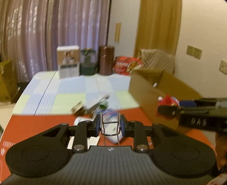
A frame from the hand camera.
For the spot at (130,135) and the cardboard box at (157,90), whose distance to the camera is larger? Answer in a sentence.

Comparing the spot at (130,135) with the cardboard box at (157,90), the object at greater depth is the cardboard box at (157,90).

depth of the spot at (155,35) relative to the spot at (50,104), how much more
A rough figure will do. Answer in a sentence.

With the spot at (50,104) set to zero depth, the spot at (155,35) sits at 14 inches.

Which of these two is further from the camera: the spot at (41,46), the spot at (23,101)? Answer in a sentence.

Comparing the spot at (41,46) with the spot at (23,101), the object at greater depth is the spot at (41,46).

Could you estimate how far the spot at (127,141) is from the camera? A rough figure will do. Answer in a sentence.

The spot at (127,141) has a depth from the camera of 12 inches.

